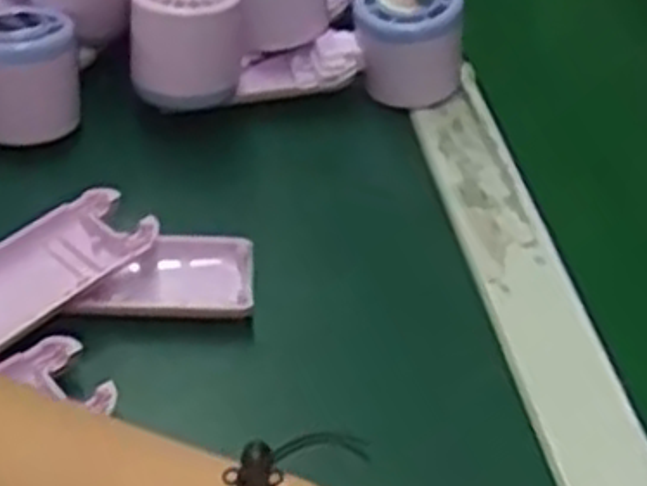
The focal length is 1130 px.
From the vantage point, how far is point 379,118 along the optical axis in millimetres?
611

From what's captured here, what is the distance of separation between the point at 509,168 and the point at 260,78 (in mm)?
137

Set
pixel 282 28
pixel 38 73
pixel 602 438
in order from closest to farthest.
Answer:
1. pixel 602 438
2. pixel 38 73
3. pixel 282 28

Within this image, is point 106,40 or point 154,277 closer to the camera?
point 154,277

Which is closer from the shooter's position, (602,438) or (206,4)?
(602,438)

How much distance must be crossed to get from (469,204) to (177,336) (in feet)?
0.538

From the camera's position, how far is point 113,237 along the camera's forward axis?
496 mm

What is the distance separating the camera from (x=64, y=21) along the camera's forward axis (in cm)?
55.1

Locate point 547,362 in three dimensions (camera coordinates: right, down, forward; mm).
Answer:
(94, 50, 495)

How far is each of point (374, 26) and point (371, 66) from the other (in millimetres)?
22

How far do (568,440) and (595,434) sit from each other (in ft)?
0.036

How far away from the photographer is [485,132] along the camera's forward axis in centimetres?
61.2

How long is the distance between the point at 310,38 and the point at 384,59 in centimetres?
4.3

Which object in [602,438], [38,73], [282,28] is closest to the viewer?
[602,438]

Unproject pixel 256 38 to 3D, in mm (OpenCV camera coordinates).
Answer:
(-35, -109, 600)

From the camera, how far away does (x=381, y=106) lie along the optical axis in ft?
2.027

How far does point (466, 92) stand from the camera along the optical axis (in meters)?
0.624

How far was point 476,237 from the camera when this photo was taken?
1.784ft

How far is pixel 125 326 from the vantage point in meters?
0.481

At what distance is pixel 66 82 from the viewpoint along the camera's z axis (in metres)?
0.541

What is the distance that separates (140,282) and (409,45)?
191mm

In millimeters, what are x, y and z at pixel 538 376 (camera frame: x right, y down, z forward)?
(89, 55, 490)
